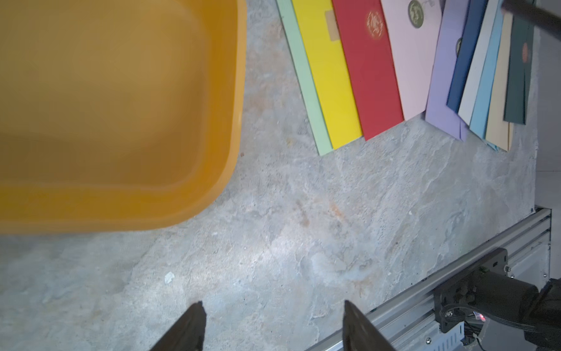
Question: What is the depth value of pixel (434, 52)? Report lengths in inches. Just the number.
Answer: 11.9

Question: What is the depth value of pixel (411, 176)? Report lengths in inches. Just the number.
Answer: 11.7

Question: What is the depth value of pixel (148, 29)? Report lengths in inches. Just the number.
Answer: 6.4

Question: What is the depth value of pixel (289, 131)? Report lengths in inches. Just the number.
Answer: 8.5

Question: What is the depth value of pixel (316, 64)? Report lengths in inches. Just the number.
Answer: 8.8

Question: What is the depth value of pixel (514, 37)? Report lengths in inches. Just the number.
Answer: 15.2

